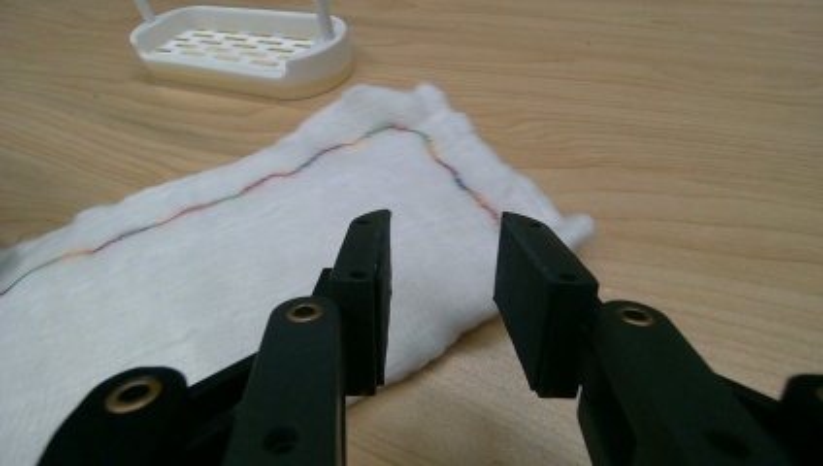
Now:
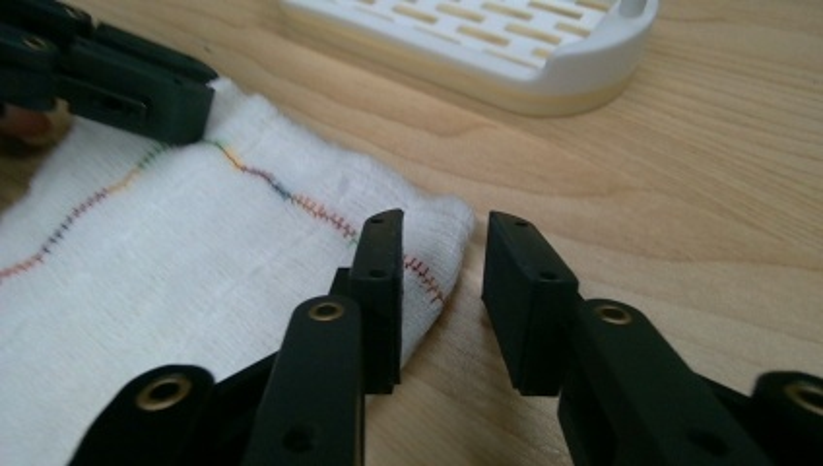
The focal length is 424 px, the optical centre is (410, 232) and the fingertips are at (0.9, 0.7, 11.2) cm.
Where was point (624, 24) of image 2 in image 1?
[328, 41]
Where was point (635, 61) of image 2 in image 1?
[345, 60]
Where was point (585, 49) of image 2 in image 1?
[308, 54]
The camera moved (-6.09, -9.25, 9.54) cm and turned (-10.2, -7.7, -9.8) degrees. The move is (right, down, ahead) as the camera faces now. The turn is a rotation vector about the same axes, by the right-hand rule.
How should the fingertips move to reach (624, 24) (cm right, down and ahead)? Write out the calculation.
Match in image 1: (328, 41)
Lens distortion: small
With the camera's turn undone = (328, 41) rotated by (10.2, 7.7, 9.8) degrees = (424, -63)
Disparity in x = 424 - 624 = -200 px
Pixels from centre = 424 - 410 = 14 px
Depth = (focal length * move right - pixels from centre * move ahead) / disparity = (424 * (-6.09) - 14 * 9.54) / (-200) = (-2582.16 - 133.56) / (-200) = -2715.72 / (-200) = 13.6 cm
Right of the camera = (x - centre x) * depth / focal length = (624 - 410) * 13.6 / 424 = 6.9 cm
Down from the camera = (y - centre y) * depth / focal length = (24 - 232) * 13.6 / 424 = -6.7 cm
Offset = (right, down, depth) - fingertips = (6.9, -6.7, 13.6) - (0.9, 0.7, 11.2) = (6.0, -7.4, 2.4) cm
Between the fingers? no
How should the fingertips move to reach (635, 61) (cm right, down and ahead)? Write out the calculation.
Match in image 1: (345, 60)
Lens distortion: small
With the camera's turn undone = (345, 60) rotated by (10.2, 7.7, 9.8) degrees = (439, -39)
Disparity in x = 439 - 635 = -196 px
Pixels from centre = 439 - 410 = 29 px
Depth = (focal length * move right - pixels from centre * move ahead) / disparity = (424 * (-6.09) - 29 * 9.54) / (-196) = (-2582.16 - 276.66) / (-196) = -2858.82 / (-196) = 14.6 cm
Right of the camera = (x - centre x) * depth / focal length = (635 - 410) * 14.6 / 424 = 7.7 cm
Down from the camera = (y - centre y) * depth / focal length = (61 - 232) * 14.6 / 424 = -5.9 cm
Offset = (right, down, depth) - fingertips = (7.7, -5.9, 14.6) - (0.9, 0.7, 11.2) = (6.8, -6.6, 3.4) cm
Between the fingers? no
